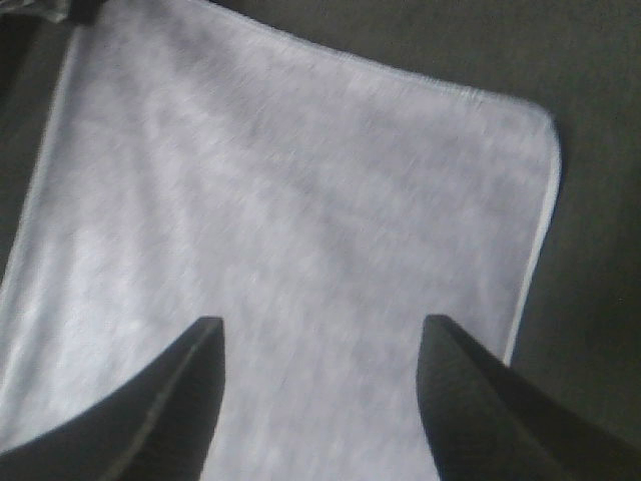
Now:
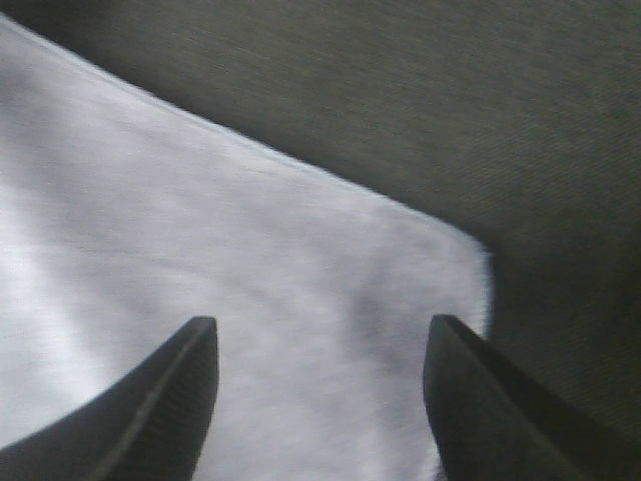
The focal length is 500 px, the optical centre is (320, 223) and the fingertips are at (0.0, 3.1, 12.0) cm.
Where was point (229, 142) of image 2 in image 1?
[353, 67]
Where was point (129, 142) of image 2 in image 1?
[284, 76]
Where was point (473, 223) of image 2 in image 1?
[540, 92]
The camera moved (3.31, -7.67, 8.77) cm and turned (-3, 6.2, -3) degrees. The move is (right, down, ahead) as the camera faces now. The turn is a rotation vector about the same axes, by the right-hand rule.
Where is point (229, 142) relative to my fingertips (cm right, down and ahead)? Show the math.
In image 1: (353, 67)
Lens distortion: small
With the camera's turn undone = (353, 67) rotated by (3, -6.2, 3) degrees = (308, 39)
Shift in y = 39 - 142 = -103 px
Pixels from centre = 39 - 223 = -184 px
Depth = (focal length · move down - pixels from centre · move ahead) / shift = (500 · (-7.67) - (-184) · 8.77) / (-103) = (-3835 - (-1613.68)) / (-103) = -2221.32 / (-103) = 21.6 cm
Right of the camera = (x - centre x) · depth / focal length = (229 - 320) · 21.6 / 500 = -3.9 cm
Down from the camera = (y - centre y) · depth / focal length = (142 - 223) · 21.6 / 500 = -3.5 cm
From the fingertips = (right, down, depth) - fingertips = (-3.9, -3.5, 21.6) - (0.0, 3.1, 12.0) = (-3.9, -6.6, 9.6) cm
Between the fingers? no
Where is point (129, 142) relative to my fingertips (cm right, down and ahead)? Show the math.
In image 1: (284, 76)
Lens distortion: small
With the camera's turn undone = (284, 76) rotated by (3, -6.2, 3) degrees = (237, 42)
Shift in x = 237 - 129 = 108 px
Pixels from centre = 237 - 320 = -83 px
Depth = (focal length · move right - pixels from centre · move ahead) / shift = (500 · 3.31 - (-83) · 8.77) / 108 = (1655 - (-727.91)) / 108 = 2382.91 / 108 = 22.1 cm
Right of the camera = (x - centre x) · depth / focal length = (129 - 320) · 22.1 / 500 = -8.4 cm
Down from the camera = (y - centre y) · depth / focal length = (142 - 223) · 22.1 / 500 = -3.6 cm
From the fingertips = (right, down, depth) - fingertips = (-8.4, -3.6, 22.1) - (0.0, 3.1, 12.0) = (-8.4, -6.7, 10.1) cm
Between the fingers? no
